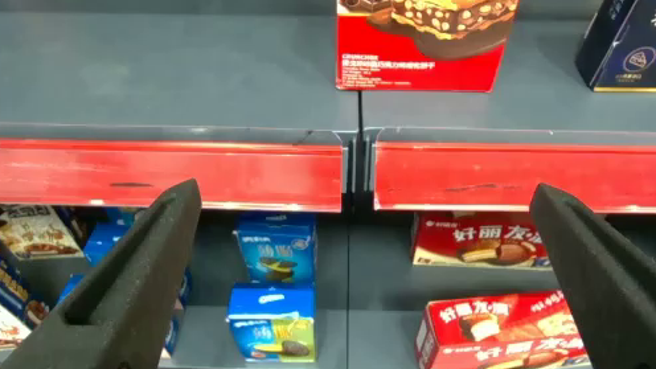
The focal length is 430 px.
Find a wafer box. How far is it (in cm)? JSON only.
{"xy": [423, 19], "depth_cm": 23.7}
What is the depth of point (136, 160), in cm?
25.2
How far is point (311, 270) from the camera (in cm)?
60.6
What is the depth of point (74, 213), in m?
0.63
